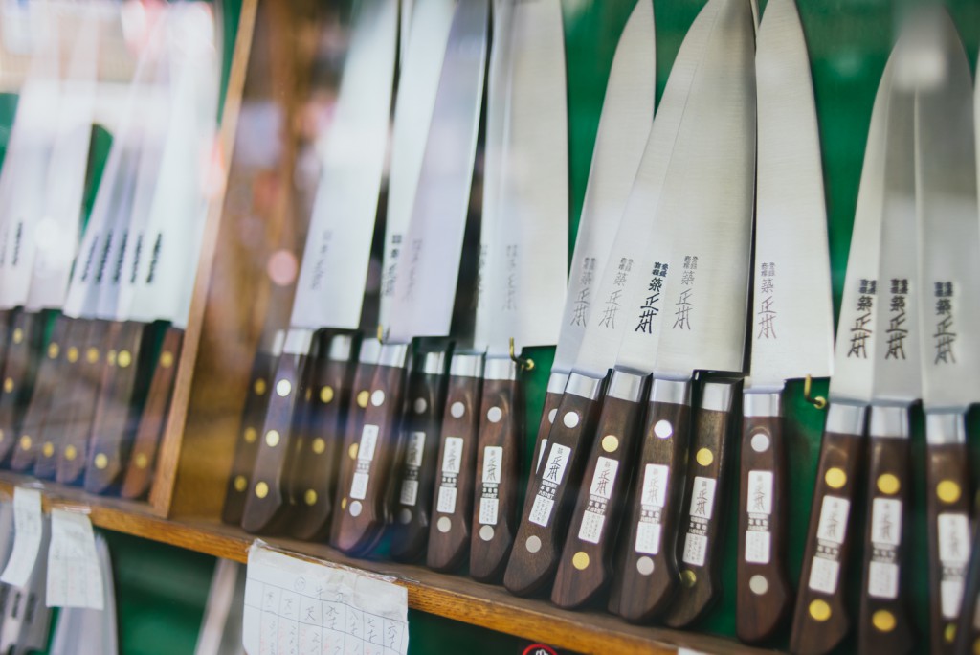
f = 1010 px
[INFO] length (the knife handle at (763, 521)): 0.120 m
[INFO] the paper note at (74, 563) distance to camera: 0.694 m
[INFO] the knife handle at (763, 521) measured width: 0.023 m
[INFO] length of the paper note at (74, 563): 0.066 m
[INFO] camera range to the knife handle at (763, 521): 0.493 m
